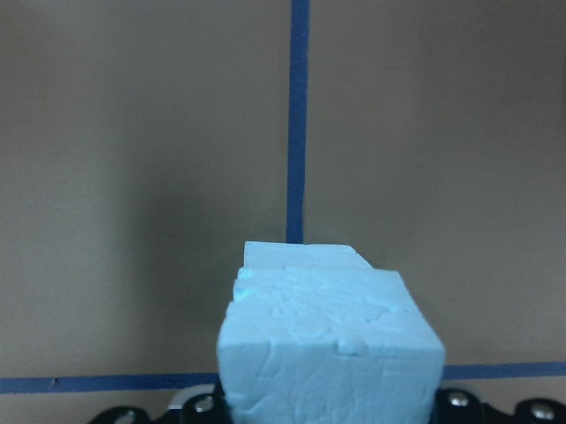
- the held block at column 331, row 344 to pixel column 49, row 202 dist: 18.5 centimeters
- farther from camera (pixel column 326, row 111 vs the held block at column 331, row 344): pixel column 326, row 111
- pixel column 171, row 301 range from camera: 23.7 centimeters
